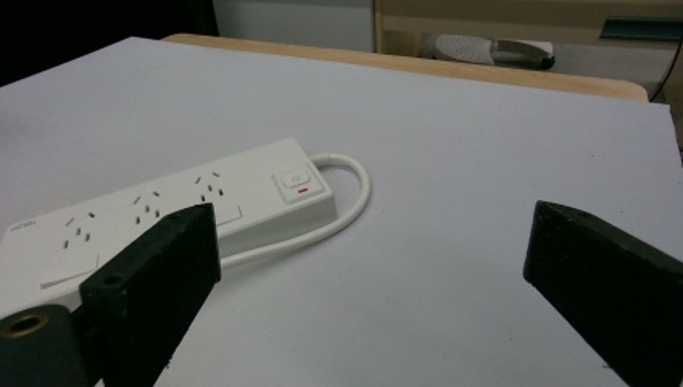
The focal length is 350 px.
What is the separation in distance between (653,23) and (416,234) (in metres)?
1.391

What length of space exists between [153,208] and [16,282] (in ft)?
0.266

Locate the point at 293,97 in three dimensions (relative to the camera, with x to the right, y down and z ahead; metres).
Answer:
(-0.054, -0.110, 0.403)

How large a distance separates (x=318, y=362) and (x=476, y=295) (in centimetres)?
9.3

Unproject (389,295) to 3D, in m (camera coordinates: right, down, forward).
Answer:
(0.028, 0.059, 0.201)

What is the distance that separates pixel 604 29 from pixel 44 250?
152.3 centimetres

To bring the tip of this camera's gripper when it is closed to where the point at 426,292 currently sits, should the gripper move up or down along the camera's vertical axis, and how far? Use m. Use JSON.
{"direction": "down", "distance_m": 0.050}

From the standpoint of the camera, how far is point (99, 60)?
58.0 cm

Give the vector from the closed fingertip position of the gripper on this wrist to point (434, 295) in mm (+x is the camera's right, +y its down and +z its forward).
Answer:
(44, 52, 86)

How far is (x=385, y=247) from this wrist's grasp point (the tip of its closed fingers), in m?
0.120

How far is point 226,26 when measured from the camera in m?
1.680

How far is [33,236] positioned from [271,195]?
0.158 meters

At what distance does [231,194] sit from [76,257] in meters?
0.098

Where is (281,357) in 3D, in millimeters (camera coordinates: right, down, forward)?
(-31, 84, 179)

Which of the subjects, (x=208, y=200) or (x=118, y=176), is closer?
(x=208, y=200)

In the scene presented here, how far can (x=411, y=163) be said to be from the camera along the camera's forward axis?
0.961 feet

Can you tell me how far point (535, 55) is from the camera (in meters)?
1.767

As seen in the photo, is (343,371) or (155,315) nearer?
(155,315)

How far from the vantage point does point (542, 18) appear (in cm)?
120.2

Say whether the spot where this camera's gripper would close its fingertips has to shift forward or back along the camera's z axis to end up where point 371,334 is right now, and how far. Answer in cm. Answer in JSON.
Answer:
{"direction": "forward", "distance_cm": 7.2}

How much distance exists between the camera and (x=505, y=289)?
0.648 ft

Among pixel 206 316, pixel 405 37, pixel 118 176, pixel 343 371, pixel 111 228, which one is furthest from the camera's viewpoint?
pixel 405 37

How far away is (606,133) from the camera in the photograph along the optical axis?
0.990 feet

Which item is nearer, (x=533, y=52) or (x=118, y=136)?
(x=118, y=136)

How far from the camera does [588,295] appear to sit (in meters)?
0.077

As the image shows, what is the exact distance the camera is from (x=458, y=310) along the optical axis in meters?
0.190

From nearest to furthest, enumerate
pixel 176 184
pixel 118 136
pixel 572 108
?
pixel 176 184
pixel 572 108
pixel 118 136
